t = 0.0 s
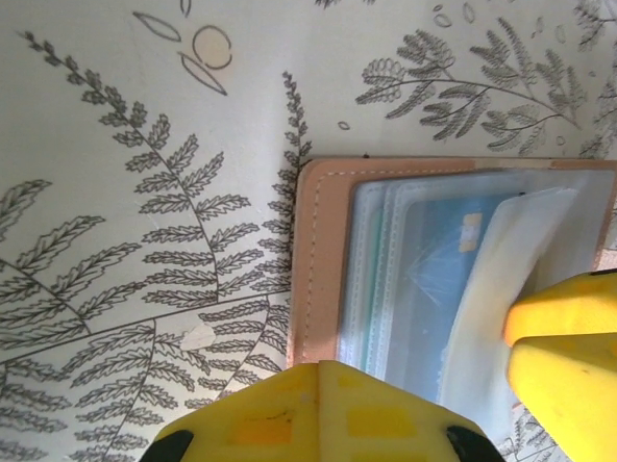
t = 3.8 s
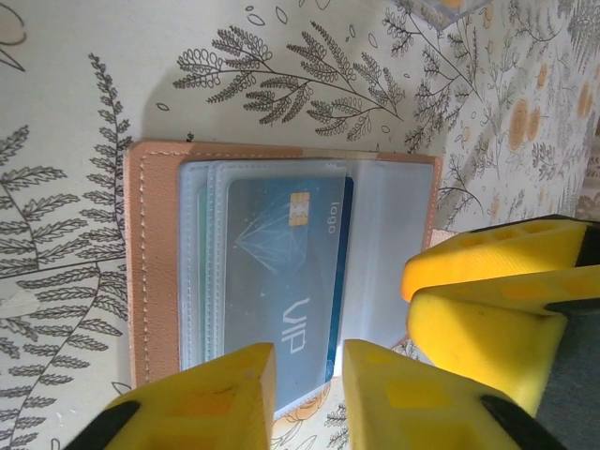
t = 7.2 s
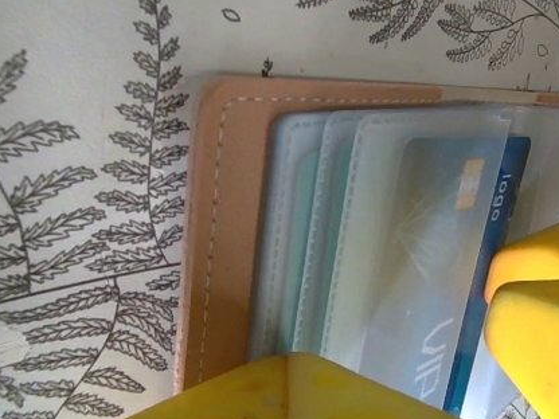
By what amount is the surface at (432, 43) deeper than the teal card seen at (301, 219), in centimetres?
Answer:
Close to 2.1 cm.
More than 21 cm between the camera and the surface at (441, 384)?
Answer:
No.
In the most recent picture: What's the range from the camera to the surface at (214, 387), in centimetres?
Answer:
The depth is 7.9 cm.
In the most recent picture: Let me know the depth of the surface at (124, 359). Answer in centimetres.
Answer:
Looks like 8.4 cm.
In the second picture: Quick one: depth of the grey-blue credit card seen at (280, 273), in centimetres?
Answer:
Estimated at 12.1 cm.
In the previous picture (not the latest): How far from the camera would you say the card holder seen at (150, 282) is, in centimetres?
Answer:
About 9.6 cm.
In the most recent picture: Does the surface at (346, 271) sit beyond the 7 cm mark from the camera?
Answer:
Yes.
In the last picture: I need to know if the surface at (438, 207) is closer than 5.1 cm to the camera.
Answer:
No.
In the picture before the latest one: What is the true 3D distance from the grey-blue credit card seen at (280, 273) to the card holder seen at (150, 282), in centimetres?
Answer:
About 4.1 cm, straight-line.
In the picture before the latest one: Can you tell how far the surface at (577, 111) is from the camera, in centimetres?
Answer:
41.6 cm.
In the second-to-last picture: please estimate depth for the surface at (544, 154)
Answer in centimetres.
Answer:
Roughly 35.7 cm.
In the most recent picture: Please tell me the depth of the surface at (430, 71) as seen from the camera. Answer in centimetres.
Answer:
About 11.2 cm from the camera.
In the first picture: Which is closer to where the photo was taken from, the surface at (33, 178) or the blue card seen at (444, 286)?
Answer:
It looks like the surface at (33, 178) is nearer.
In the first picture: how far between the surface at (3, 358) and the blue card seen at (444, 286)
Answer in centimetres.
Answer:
Around 10.8 cm.
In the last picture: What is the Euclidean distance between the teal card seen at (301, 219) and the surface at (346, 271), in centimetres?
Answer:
1.7 cm or so.
